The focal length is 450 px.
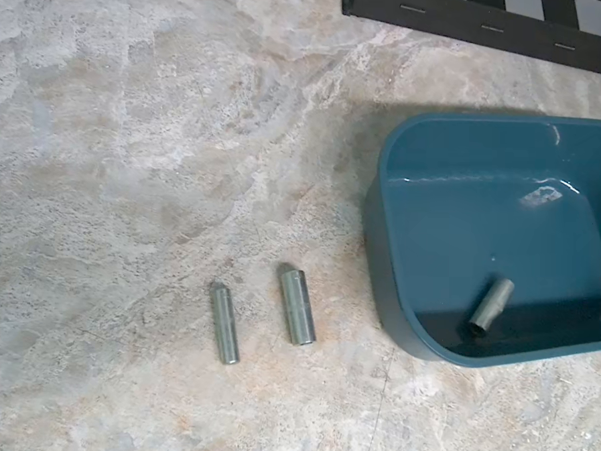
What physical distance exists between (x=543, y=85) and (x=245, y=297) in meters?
0.352

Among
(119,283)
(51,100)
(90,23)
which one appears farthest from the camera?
(90,23)

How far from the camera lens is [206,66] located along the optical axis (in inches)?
14.50

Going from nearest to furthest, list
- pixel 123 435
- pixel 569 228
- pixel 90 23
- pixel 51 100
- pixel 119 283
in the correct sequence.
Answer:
pixel 123 435
pixel 119 283
pixel 51 100
pixel 90 23
pixel 569 228

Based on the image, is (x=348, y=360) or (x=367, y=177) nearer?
(x=348, y=360)

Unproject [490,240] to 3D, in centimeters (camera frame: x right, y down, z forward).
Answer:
(15.8, 1.3, 36.6)

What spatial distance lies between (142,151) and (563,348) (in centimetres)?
31.0

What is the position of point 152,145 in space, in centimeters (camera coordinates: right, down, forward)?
(-10.3, -5.1, 33.6)

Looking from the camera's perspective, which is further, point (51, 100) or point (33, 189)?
point (51, 100)

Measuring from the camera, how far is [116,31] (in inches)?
14.23

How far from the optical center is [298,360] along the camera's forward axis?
304 mm

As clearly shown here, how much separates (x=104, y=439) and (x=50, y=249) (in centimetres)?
11.6

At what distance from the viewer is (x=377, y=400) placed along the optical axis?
30.5 cm

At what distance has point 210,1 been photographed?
390 millimetres

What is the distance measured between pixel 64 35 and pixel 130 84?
2.14 inches

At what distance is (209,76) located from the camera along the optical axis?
1.201 ft

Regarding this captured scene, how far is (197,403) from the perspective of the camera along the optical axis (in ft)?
0.925

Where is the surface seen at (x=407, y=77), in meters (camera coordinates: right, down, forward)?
(0.096, -0.120, 0.408)

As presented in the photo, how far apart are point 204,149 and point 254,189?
0.045 m

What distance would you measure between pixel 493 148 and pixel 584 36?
17.1 cm

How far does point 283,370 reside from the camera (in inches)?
11.79

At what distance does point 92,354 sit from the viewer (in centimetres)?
28.1
